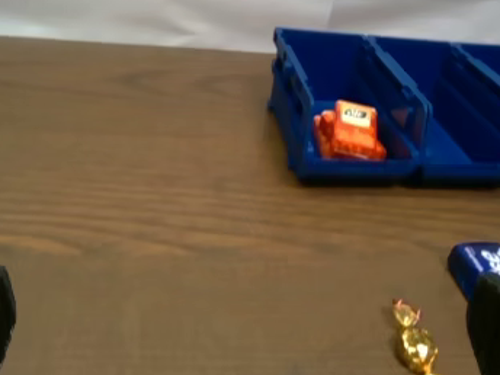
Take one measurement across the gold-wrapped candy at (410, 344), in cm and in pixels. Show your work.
Real size ≈ 2.1 cm
Edge pixels: (397, 349), (431, 338)
Size in pixels = √((431 − 397)² + (349 − 338)²) = 36 px
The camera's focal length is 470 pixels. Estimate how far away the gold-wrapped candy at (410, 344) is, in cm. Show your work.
Distance = focal length × real size / size in pixels = 470 × 2.1 / 36 = 27.4 cm
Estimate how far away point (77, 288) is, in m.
0.290
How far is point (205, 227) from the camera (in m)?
0.346
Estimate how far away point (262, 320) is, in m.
0.286
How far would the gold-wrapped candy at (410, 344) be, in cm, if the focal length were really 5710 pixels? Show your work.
Distance = focal length × real size / size in pixels = 5710 × 2.1 / 36 = 333.1 cm
